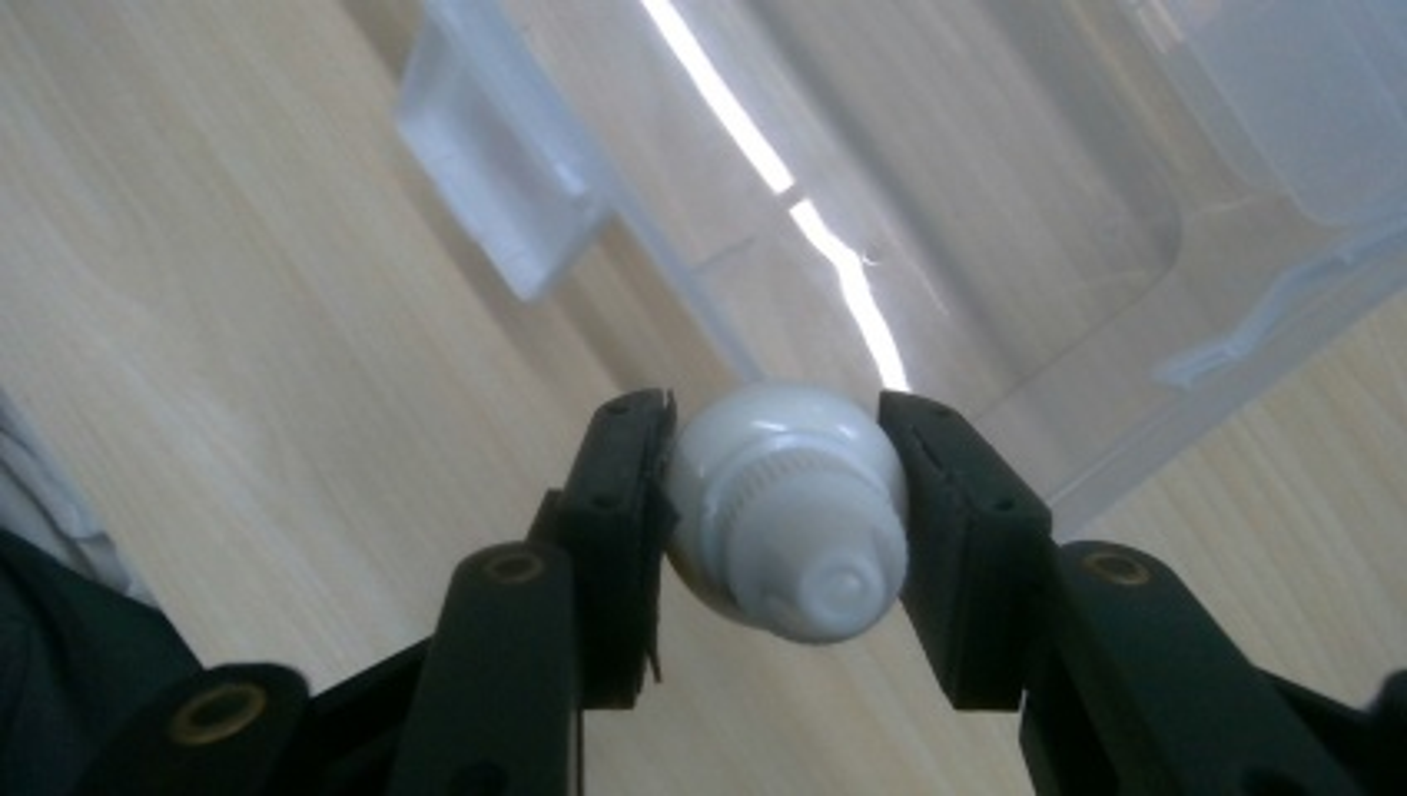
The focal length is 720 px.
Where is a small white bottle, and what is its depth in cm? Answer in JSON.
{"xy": [784, 482], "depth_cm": 7.6}
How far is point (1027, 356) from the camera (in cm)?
26.8
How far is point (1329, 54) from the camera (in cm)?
27.2
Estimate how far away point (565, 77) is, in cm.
26.2
